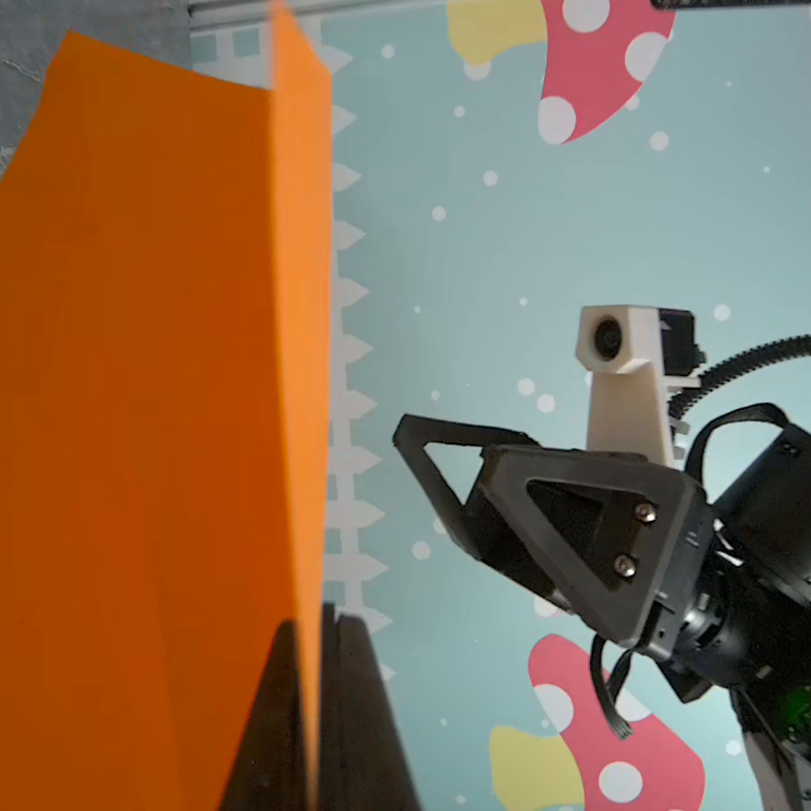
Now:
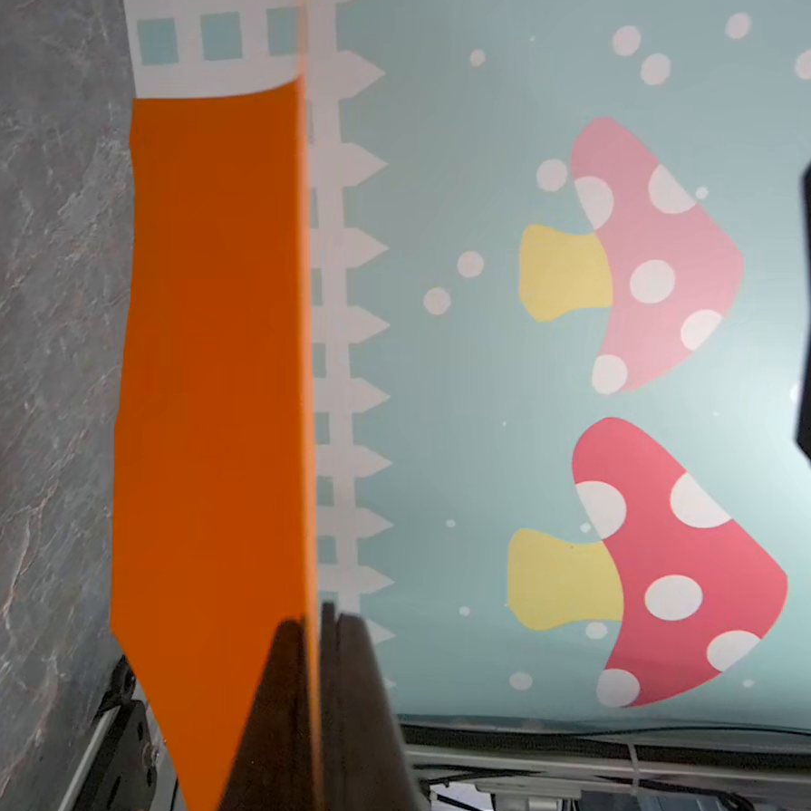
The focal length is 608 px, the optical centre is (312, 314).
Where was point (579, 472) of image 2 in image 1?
[534, 677]
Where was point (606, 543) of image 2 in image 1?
[562, 735]
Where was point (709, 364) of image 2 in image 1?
hidden
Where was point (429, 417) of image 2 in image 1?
[421, 636]
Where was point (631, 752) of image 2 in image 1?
out of view
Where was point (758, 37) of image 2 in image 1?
hidden
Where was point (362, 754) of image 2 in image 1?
on the gripper
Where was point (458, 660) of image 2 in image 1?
out of view
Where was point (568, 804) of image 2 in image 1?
out of view
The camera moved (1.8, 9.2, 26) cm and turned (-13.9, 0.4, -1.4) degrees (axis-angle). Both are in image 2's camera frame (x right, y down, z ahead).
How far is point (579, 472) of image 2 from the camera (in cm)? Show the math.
In image 1: (534, 677)
Lens distortion: small, but non-square pixels can throw off triangulation
Depth: about 51.0 cm
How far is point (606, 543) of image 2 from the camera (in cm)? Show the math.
In image 1: (562, 735)
Lens distortion: small, but non-square pixels can throw off triangulation
Depth: about 52.7 cm
